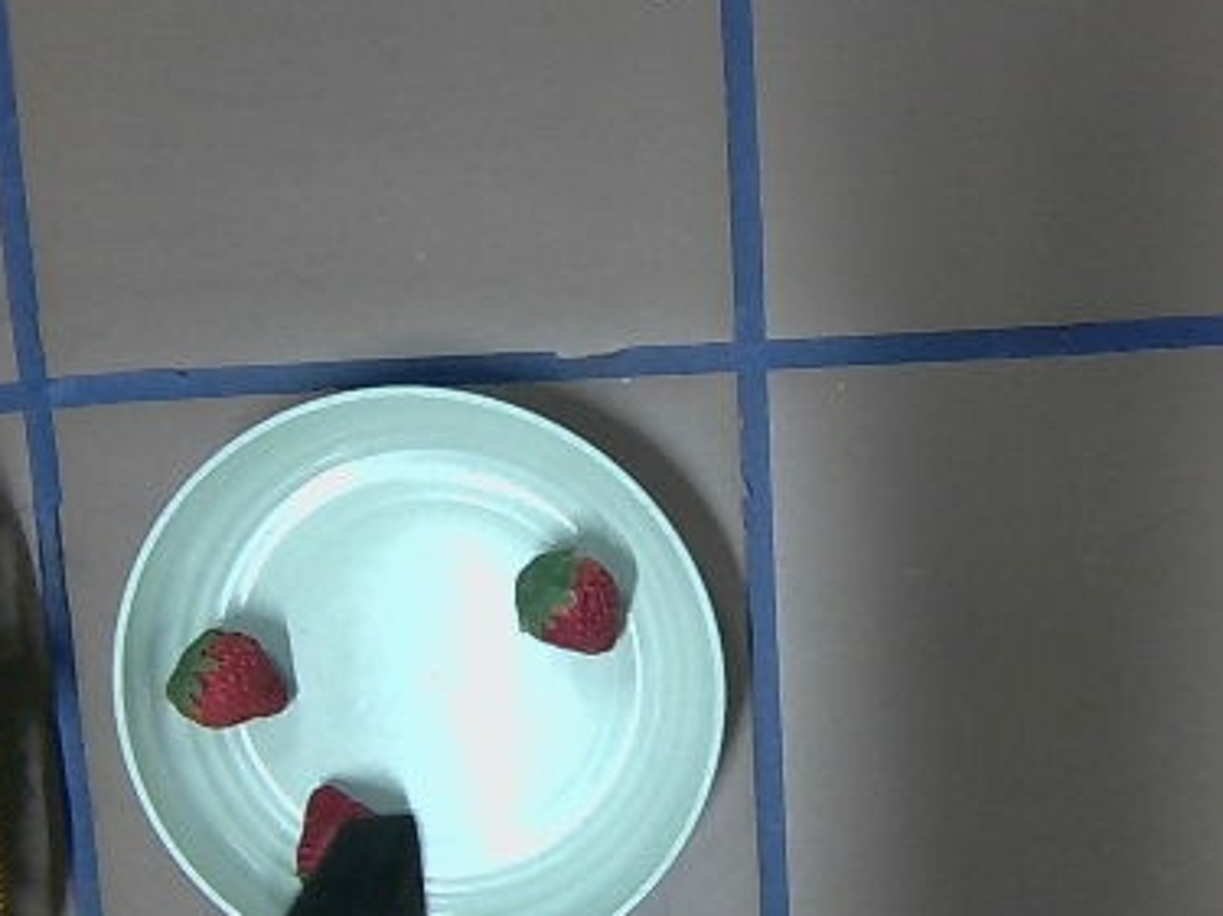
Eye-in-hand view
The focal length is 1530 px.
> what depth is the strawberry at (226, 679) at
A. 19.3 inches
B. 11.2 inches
A. 19.3 inches
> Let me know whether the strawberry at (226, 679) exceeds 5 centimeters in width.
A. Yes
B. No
B. No
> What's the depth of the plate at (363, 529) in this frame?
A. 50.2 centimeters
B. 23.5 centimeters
A. 50.2 centimeters
